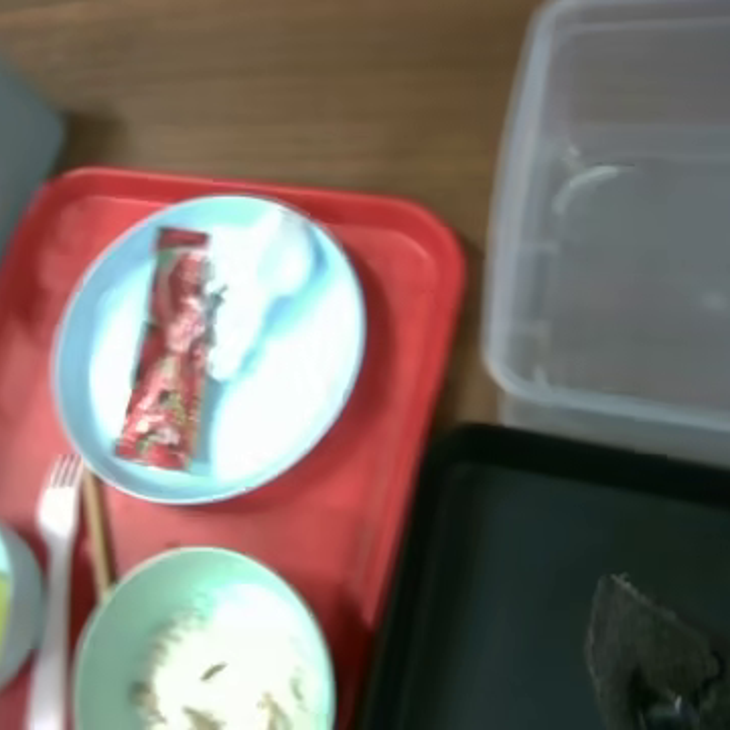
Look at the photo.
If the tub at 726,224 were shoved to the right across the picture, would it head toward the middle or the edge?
the edge

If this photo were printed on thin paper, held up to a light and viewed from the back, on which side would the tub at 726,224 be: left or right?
left

